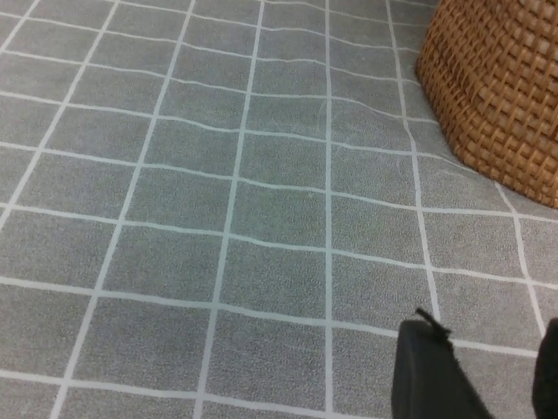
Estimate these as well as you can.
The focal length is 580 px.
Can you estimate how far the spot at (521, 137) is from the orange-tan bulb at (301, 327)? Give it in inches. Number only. orange-tan bulb not visible
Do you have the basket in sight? yep
